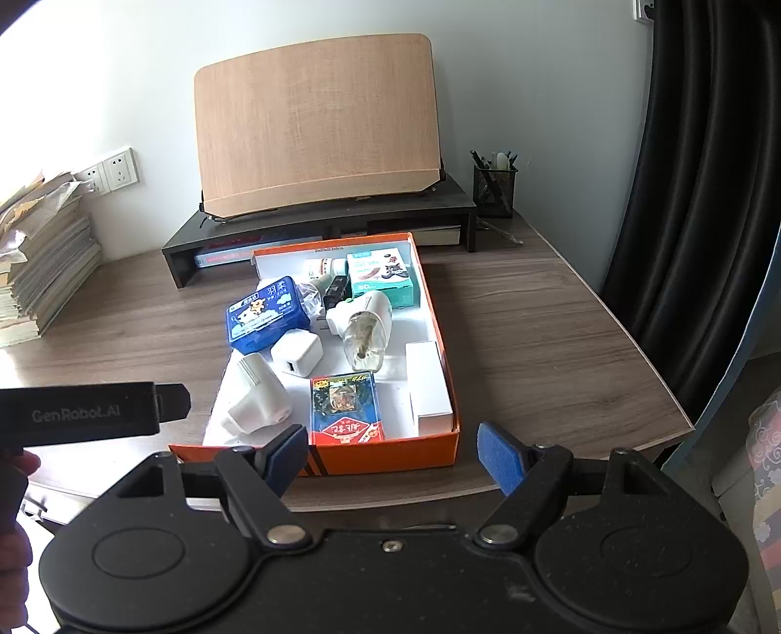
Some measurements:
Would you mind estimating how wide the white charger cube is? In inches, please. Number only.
1.8
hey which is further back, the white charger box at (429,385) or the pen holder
pen holder
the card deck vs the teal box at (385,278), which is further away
teal box
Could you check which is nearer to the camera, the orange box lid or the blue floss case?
orange box lid
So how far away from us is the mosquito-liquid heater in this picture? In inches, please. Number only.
13.7
